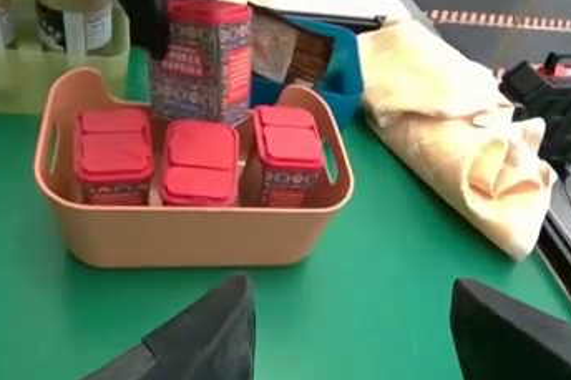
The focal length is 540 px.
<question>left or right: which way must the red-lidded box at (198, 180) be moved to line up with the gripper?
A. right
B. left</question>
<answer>A.</answer>
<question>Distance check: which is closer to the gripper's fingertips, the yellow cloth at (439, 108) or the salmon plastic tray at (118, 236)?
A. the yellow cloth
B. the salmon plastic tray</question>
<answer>B.</answer>
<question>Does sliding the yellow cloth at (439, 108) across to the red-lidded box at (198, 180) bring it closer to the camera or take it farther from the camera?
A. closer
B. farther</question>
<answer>A.</answer>
